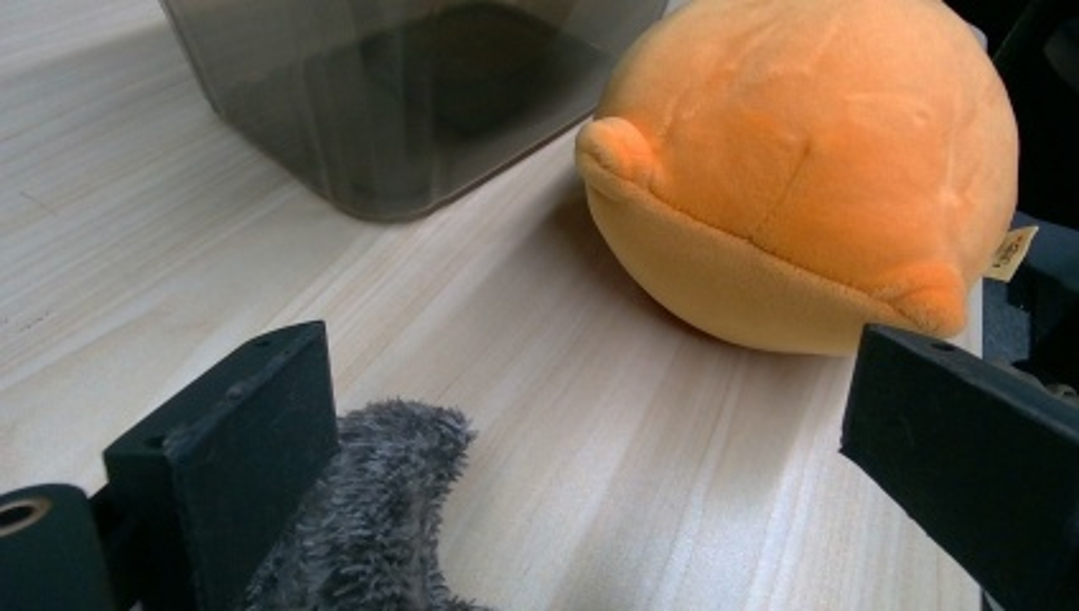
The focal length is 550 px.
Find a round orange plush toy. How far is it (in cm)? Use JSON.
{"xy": [815, 164], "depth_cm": 13.3}
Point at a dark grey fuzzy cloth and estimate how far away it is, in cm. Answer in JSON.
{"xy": [362, 507], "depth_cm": 10.1}
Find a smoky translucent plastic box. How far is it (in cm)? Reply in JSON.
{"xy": [408, 98], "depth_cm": 17.5}
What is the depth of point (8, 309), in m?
0.17
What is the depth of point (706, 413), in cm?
18.1
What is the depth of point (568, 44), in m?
0.22
